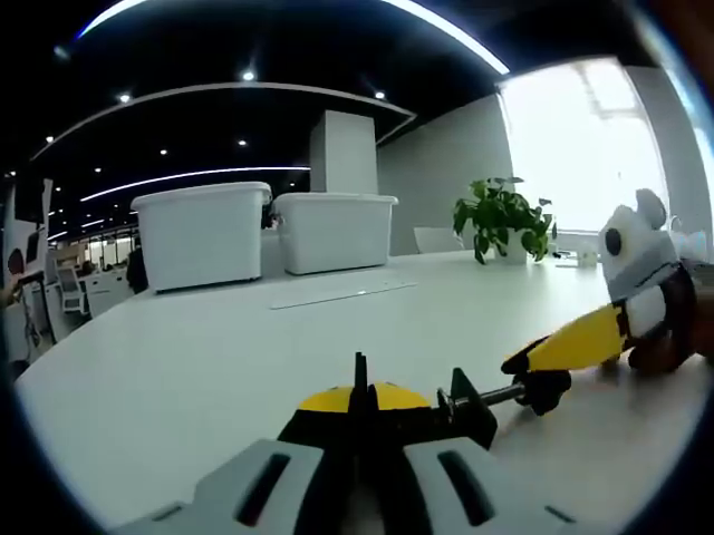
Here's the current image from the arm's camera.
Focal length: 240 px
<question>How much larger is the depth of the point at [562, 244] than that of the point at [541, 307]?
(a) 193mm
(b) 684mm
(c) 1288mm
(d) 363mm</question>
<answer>(c) 1288mm</answer>
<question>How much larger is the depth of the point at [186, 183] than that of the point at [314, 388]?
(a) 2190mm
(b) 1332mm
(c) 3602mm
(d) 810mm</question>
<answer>(c) 3602mm</answer>
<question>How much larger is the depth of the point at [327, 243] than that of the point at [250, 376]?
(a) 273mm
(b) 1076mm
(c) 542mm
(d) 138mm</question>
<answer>(c) 542mm</answer>
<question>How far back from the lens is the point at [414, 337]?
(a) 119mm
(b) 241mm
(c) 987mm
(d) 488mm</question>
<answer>(b) 241mm</answer>
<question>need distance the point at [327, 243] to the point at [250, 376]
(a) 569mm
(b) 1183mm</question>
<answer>(a) 569mm</answer>
